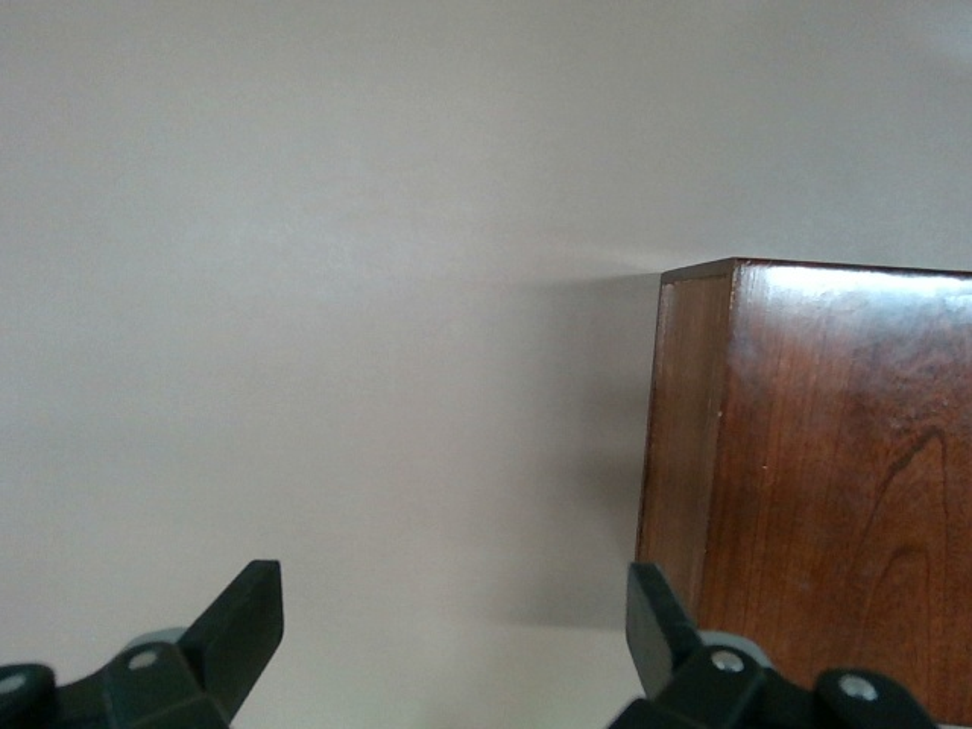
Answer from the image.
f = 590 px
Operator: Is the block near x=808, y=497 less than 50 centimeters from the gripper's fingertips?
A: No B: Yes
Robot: B
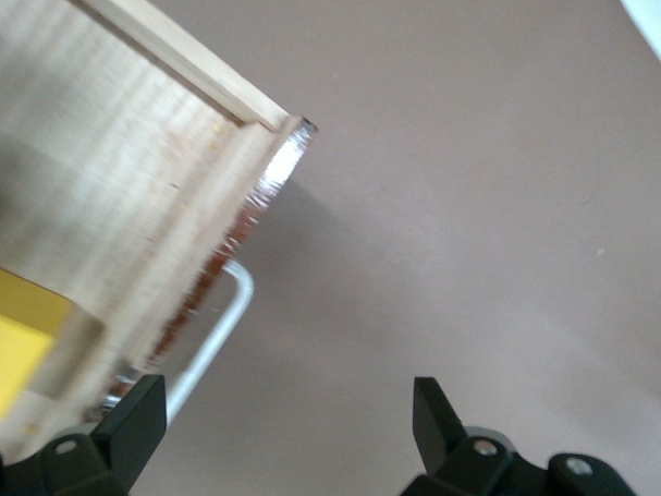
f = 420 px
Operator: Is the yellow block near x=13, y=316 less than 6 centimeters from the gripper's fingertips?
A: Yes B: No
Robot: B
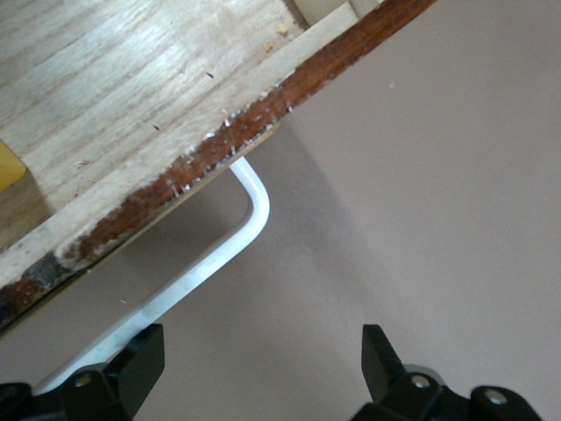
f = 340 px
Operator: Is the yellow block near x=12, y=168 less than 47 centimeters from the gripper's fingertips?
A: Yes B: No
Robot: A
